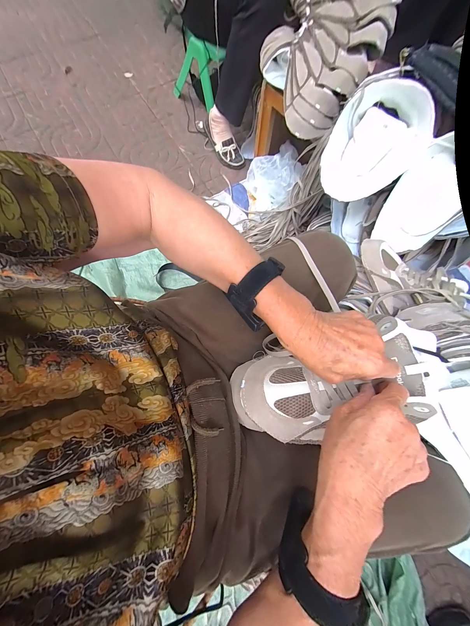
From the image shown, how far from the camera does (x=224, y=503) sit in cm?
27.9

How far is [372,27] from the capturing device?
1.740 feet

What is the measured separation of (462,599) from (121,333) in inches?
41.39

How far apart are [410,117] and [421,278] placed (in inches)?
14.43

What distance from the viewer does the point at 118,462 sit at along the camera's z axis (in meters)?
0.176

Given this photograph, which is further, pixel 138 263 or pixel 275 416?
pixel 138 263

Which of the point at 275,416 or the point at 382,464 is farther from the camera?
the point at 275,416

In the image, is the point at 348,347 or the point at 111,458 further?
the point at 348,347

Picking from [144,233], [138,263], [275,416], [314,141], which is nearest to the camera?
[144,233]

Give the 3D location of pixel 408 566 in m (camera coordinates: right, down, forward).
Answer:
(0.410, 0.599, 0.553)

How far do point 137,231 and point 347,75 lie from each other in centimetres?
69.5

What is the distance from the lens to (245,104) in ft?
2.643

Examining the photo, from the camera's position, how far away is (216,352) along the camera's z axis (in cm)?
35.5

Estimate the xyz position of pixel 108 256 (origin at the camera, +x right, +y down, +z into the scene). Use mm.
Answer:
(-144, -64, 267)

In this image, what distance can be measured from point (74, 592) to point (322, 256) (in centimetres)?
40.7

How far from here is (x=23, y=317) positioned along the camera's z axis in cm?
17.4

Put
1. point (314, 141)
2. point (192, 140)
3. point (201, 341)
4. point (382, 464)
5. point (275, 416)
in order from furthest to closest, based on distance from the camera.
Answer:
1. point (192, 140)
2. point (314, 141)
3. point (201, 341)
4. point (275, 416)
5. point (382, 464)

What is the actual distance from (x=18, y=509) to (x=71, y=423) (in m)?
0.048

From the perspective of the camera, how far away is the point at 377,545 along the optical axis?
28.6 centimetres

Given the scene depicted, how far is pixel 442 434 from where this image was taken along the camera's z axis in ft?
1.071

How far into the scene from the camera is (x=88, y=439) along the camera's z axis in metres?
0.166

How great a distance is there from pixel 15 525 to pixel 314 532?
0.204 m

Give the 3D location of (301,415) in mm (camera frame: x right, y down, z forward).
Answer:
(81, 125, 286)
